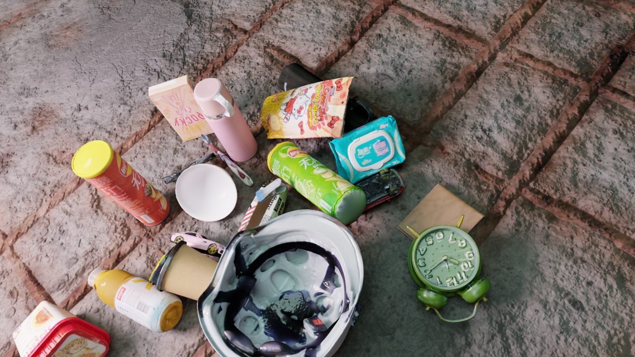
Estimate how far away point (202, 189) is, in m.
0.859
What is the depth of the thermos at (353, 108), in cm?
94.0
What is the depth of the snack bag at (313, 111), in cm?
89.0
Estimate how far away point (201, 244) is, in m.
0.825
